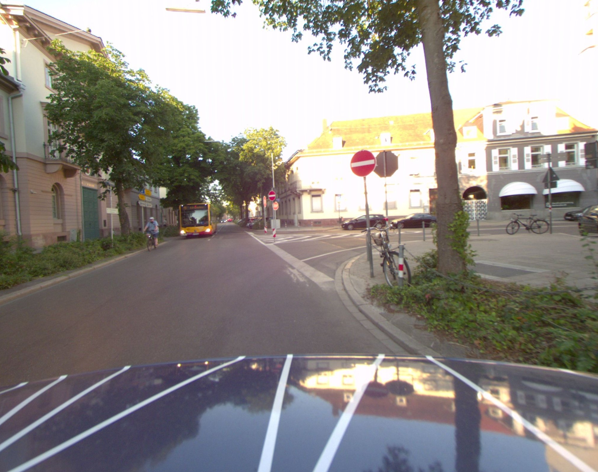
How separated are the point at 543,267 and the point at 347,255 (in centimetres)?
566

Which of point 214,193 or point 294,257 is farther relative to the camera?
point 214,193

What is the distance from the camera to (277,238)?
753 inches

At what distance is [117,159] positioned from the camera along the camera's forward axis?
1445 cm

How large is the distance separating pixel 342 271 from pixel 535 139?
3162 cm

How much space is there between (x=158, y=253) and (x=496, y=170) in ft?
106

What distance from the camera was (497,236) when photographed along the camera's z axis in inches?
576

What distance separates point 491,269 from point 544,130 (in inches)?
1235

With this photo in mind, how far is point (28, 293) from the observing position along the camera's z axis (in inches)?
259

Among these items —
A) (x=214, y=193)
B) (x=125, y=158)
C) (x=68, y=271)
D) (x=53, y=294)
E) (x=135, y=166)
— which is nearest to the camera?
(x=53, y=294)

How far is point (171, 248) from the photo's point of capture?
633 inches

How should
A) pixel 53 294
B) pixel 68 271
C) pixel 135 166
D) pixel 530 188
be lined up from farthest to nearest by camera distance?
1. pixel 530 188
2. pixel 135 166
3. pixel 68 271
4. pixel 53 294

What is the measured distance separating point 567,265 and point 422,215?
20591 millimetres

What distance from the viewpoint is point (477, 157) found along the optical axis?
28770mm

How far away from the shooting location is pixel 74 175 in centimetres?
1823

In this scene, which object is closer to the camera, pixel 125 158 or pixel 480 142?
pixel 125 158

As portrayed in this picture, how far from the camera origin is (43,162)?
1588cm

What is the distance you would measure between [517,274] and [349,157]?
2620 cm

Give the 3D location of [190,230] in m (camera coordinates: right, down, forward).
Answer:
(-9.18, -0.52, 22.31)

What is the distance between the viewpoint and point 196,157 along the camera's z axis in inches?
1174

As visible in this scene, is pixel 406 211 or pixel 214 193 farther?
pixel 214 193

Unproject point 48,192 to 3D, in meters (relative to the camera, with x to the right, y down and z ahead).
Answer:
(-15.90, -2.76, 16.39)

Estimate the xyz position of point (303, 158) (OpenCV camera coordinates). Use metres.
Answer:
(0.44, -9.03, 30.93)
